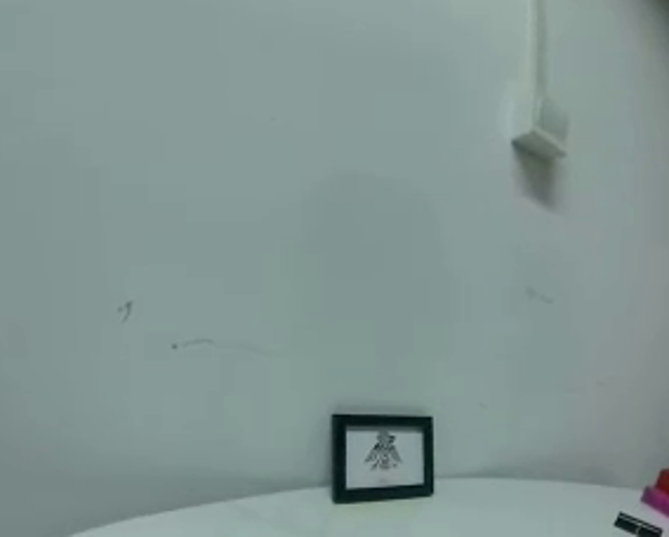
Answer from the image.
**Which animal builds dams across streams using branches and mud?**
The beaver builds dams across streams.

**distance from the spot at pixel (128, 222) to the wall at (175, 144)? Measure in m.**
~0.099m.

**Give me the depth of the spot at pixel (260, 507). Measure in m.**
~0.340m.

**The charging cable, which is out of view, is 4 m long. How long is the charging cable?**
The charging cable is 4 m long.

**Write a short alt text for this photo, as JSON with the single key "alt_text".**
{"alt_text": "A small framed picture stands on a white surface in front of a pale, marked wall."}

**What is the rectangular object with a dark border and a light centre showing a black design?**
It is a framed picture.

**When you look at this photo, can you tell me which of the two, the wall at (175, 144) or the spot at pixel (585, 243), is positioned farther away from the camera that took it?**
The spot at pixel (585, 243).

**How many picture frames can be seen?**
There is one picture frame.

